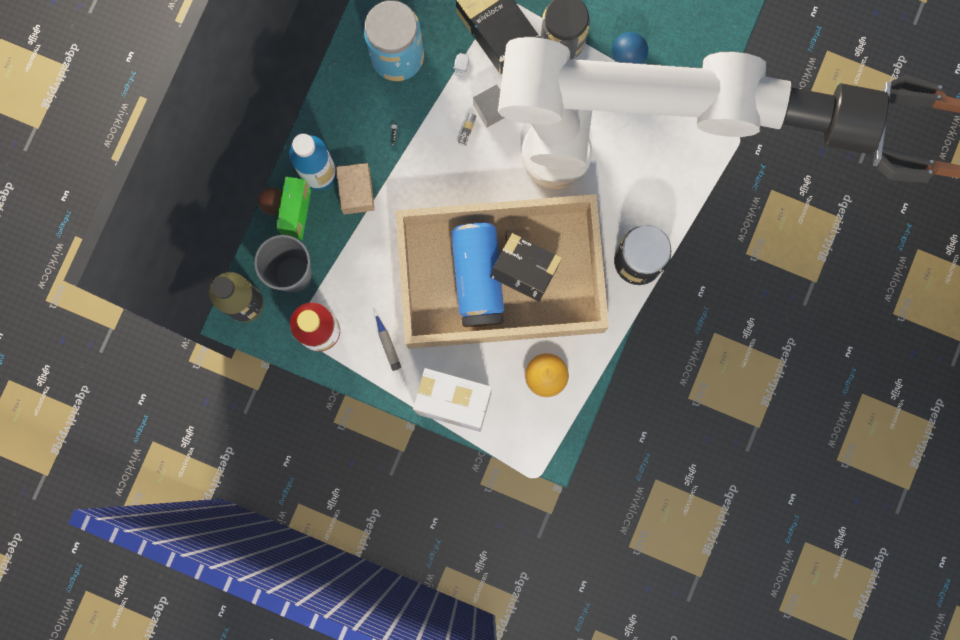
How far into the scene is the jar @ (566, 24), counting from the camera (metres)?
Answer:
1.94 metres
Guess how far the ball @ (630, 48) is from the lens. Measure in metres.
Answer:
1.98 metres
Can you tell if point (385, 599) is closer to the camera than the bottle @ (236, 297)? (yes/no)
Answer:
no
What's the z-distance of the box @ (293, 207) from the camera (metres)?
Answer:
1.94 metres
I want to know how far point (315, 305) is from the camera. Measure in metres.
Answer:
1.89 metres
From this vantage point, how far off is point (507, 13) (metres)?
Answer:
1.98 metres
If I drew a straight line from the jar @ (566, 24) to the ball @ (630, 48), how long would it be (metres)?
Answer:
0.11 metres
